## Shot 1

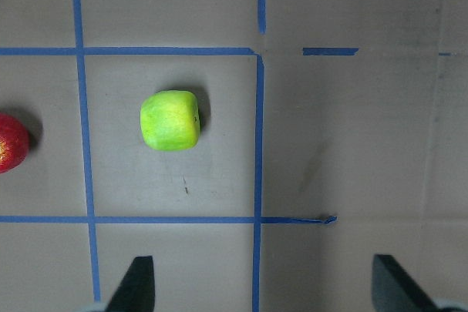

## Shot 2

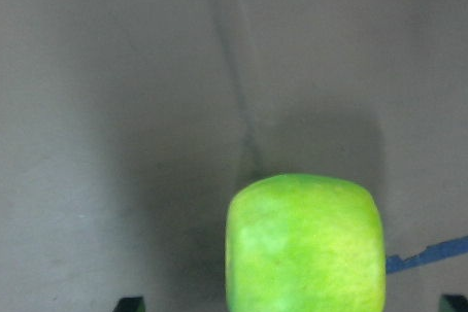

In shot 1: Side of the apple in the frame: left.
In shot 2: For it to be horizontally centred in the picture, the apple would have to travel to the left.
